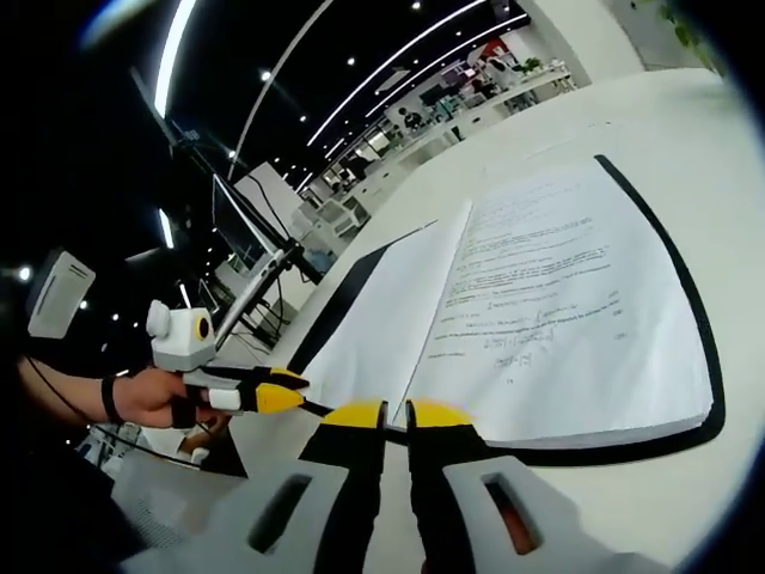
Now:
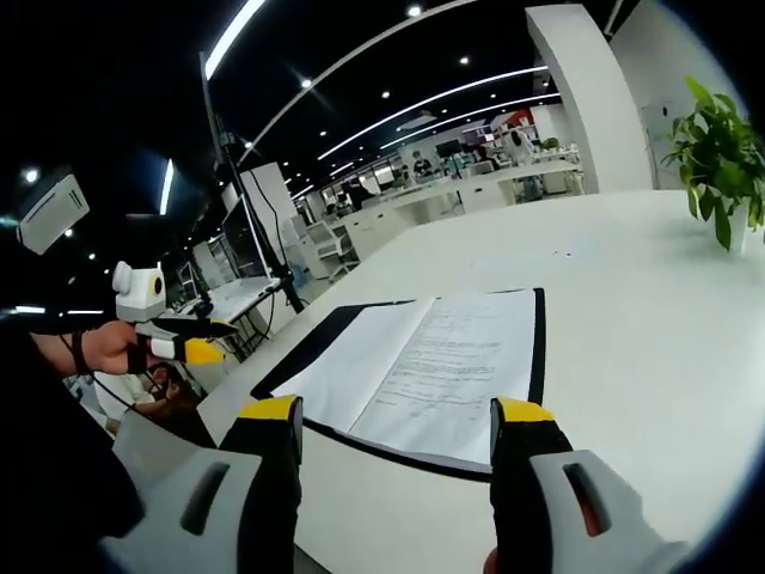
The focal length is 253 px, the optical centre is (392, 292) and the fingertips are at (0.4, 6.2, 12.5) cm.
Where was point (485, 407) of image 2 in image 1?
[630, 308]
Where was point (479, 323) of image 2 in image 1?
[551, 202]
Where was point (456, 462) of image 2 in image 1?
[625, 435]
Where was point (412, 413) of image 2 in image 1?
[499, 360]
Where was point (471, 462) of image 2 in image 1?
[652, 426]
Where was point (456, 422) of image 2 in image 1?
[590, 352]
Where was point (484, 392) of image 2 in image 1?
[612, 286]
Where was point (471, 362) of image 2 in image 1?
[564, 252]
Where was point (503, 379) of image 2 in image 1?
[631, 258]
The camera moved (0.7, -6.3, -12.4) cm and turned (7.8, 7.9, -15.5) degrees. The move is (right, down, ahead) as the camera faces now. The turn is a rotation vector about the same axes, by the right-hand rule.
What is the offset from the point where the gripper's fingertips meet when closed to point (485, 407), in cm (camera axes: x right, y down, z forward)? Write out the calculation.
In image 1: (630, 308)
Lens distortion: too large to triangulate
Depth by eye ≈ 22.5 cm
Right of the camera ≈ 9.4 cm
Down from the camera ≈ 11.7 cm
From the fingertips = (right, down, depth) - fingertips = (9.4, 11.7, 22.5) - (0.4, 6.2, 12.5) = (9.0, 5.5, 10.0) cm
Between the fingers? no
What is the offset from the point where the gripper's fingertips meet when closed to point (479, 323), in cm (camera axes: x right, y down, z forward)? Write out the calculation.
In image 1: (551, 202)
Lens distortion: too large to triangulate
Depth by eye ≈ 35.6 cm
Right of the camera ≈ 13.0 cm
Down from the camera ≈ 4.6 cm
From the fingertips = (right, down, depth) - fingertips = (13.0, 4.6, 35.6) - (0.4, 6.2, 12.5) = (12.6, -1.6, 23.1) cm
Between the fingers? no
